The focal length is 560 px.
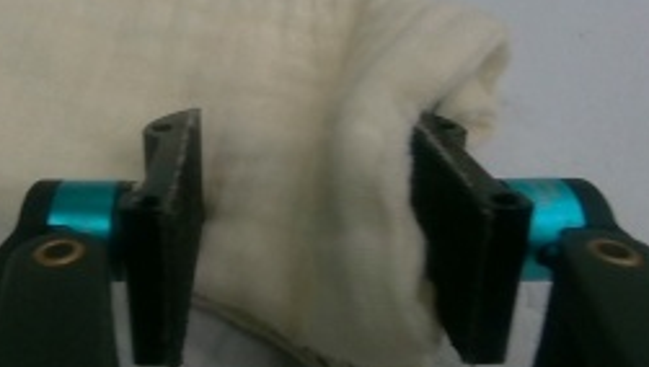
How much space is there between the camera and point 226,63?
0.10 meters

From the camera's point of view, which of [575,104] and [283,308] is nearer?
[283,308]

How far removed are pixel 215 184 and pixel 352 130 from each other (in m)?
0.02

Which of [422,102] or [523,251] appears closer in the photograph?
[523,251]

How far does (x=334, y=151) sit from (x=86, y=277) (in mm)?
44

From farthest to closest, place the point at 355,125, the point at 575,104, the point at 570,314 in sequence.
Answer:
the point at 575,104 → the point at 355,125 → the point at 570,314

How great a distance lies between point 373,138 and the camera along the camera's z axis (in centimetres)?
8.7

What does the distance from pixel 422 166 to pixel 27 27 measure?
0.249ft

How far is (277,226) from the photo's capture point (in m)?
0.09

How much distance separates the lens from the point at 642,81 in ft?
0.44

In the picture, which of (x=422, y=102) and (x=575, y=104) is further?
(x=575, y=104)

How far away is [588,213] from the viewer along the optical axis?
7.9 cm

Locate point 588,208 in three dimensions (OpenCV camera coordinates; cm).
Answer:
(3.4, 0.3, 8.0)

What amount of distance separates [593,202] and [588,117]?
0.06 metres

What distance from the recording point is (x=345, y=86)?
0.10 metres

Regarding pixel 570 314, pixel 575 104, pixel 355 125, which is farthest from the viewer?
pixel 575 104

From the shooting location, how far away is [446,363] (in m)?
0.09

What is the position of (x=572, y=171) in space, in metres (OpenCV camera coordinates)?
(0.050, -0.003, 0.123)

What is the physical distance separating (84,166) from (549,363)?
0.07 meters

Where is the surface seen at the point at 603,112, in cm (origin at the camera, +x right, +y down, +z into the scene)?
(6.0, -1.6, 13.0)

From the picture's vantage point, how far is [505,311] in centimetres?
7.4

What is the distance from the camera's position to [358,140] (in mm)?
87
